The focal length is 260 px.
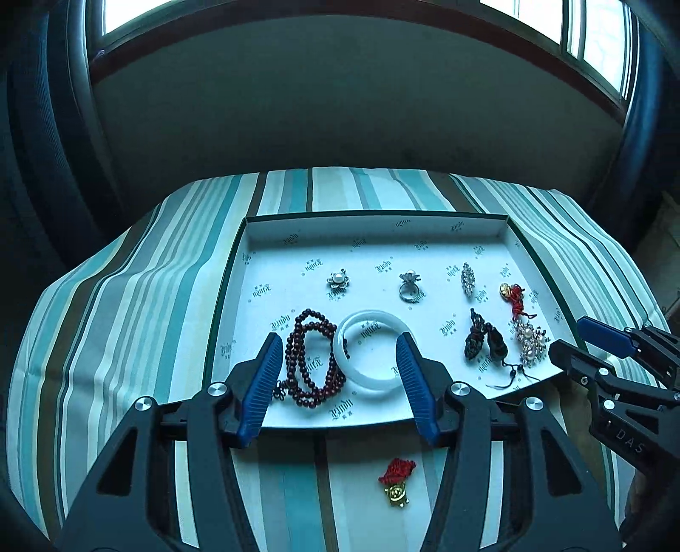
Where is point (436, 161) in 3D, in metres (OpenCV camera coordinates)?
(0.288, -0.340, 0.690)

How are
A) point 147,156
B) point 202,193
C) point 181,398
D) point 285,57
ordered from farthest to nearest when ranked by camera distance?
point 147,156 → point 285,57 → point 202,193 → point 181,398

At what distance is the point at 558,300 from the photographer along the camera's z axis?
206 mm

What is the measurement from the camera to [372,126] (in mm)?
602

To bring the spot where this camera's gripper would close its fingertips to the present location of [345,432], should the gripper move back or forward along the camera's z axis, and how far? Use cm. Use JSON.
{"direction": "forward", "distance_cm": 3.4}

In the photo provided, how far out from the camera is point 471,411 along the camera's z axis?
6.3cm

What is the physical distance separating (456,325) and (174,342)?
10.49 inches

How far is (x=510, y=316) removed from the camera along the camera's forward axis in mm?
229

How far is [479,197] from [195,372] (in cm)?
49.9

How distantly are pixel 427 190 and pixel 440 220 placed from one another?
14.6 centimetres

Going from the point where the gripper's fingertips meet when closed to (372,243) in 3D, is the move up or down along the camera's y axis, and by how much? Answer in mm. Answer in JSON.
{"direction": "up", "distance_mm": 71}

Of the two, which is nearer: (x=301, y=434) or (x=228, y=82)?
(x=301, y=434)

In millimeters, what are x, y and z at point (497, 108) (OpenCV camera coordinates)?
(461, -489, 547)

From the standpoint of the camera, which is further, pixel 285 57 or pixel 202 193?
pixel 285 57

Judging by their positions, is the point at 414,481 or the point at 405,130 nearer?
the point at 414,481

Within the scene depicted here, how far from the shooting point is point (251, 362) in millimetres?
92

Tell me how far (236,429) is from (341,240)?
250 millimetres

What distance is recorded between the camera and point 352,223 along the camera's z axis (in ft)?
0.938

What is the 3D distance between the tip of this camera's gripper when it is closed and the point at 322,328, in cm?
7.5

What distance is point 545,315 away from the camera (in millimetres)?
224

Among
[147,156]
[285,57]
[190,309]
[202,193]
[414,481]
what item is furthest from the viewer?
[147,156]

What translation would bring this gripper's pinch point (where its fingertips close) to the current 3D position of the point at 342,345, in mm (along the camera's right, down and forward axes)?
(2, 17, 60)

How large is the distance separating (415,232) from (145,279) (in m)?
0.330

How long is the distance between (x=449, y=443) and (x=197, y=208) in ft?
1.452

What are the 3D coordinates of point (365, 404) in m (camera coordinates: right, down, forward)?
(0.019, 0.096, 0.179)

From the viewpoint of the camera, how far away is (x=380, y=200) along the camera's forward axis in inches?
14.20

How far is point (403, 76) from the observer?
49.6cm
